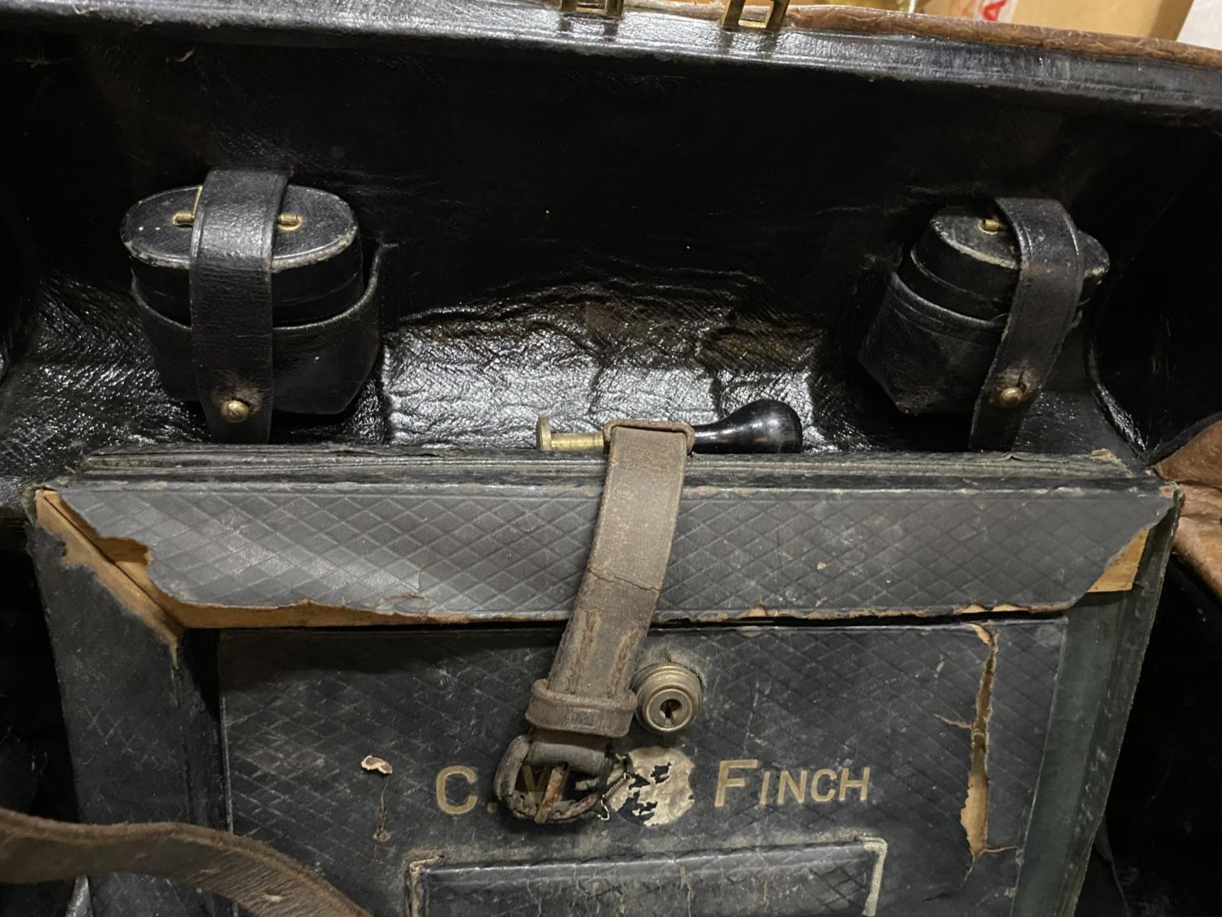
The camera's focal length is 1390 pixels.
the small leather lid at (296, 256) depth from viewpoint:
332 mm.
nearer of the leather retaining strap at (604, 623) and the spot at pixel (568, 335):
The leather retaining strap at (604, 623).
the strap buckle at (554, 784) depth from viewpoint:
324 mm.
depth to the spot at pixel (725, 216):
384 mm.
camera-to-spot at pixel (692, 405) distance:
418 mm.
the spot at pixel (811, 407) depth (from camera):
421 mm.
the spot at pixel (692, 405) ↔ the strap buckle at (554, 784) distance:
137 mm.
